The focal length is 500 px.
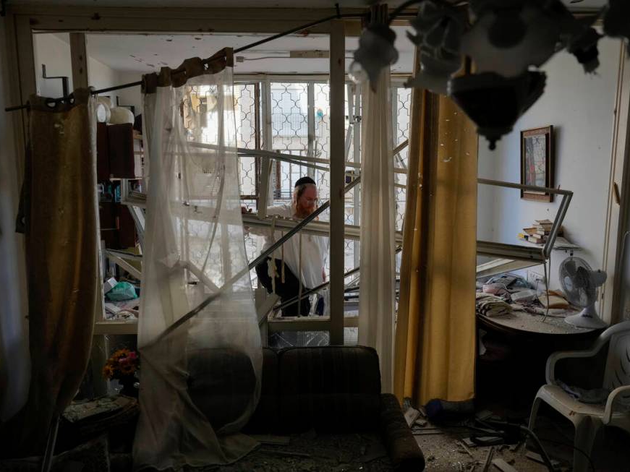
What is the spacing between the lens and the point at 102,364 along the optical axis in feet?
9.56

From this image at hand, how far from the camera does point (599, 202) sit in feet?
10.2

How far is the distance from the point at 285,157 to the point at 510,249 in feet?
4.56

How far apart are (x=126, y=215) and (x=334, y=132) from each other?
1620mm

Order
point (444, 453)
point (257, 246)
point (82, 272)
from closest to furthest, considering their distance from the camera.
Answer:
point (82, 272), point (444, 453), point (257, 246)

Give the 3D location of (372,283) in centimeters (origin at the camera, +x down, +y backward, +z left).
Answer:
(26, -275, -31)

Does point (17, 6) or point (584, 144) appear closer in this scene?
point (17, 6)

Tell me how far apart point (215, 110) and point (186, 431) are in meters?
1.43

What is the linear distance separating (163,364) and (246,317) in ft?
1.36

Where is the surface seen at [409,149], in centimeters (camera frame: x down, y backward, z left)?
(-48, -279, -52)

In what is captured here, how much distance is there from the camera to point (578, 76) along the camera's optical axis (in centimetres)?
328

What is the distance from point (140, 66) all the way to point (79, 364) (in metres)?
3.09

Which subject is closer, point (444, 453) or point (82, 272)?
point (82, 272)

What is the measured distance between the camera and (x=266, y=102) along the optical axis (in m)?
4.70

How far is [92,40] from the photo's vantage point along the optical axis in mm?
3364

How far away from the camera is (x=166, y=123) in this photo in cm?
215

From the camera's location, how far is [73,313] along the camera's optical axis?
2.15 metres

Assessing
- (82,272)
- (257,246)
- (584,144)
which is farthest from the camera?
(257,246)

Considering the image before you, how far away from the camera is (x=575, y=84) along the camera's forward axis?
3.31m

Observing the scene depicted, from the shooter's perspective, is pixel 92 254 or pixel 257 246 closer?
pixel 92 254

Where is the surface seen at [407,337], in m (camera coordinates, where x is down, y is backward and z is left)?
(0.59, -2.93, -0.54)

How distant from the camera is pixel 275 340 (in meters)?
3.50

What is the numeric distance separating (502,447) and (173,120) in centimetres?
239
